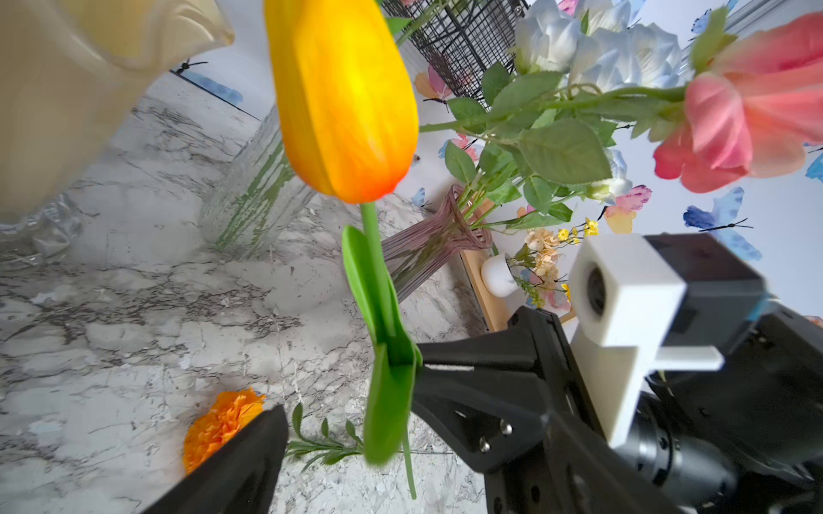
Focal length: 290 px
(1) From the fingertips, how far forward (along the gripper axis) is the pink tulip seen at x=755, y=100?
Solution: 9.3 cm
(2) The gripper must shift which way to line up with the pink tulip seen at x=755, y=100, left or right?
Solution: right
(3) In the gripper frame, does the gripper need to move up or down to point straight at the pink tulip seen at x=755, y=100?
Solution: up
